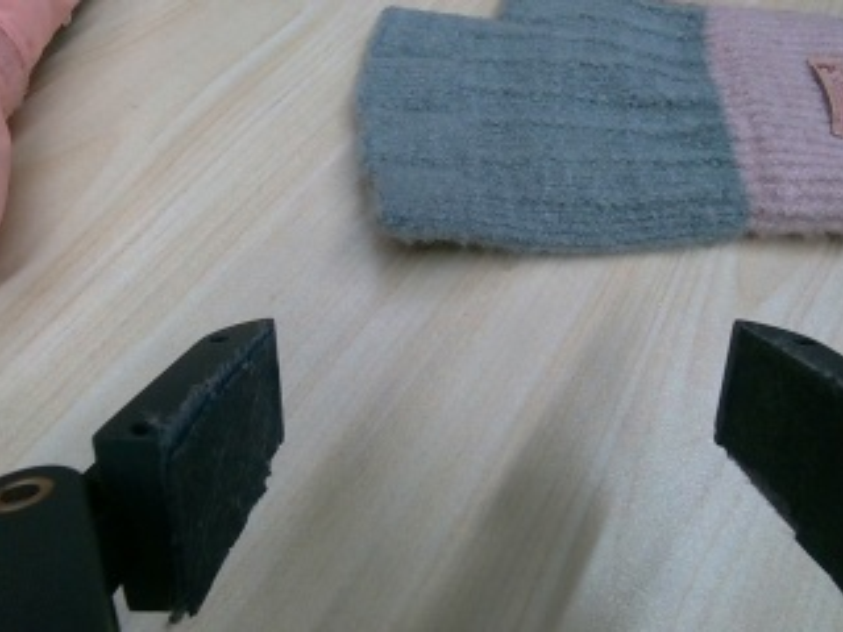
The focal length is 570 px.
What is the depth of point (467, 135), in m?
0.152
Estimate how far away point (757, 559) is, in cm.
12.2
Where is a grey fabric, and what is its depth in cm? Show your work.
Location: (546, 138)
Opposite edges: (361, 129), (725, 132)
Span in the image = √((725 - 361)² + (132 - 129)²) = 364 px
Physical span ≈ 9.9 cm
Distance = focal length × physical span / span in the image = 570 × 9.9 / 364 = 15.5 cm
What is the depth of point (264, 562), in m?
0.113
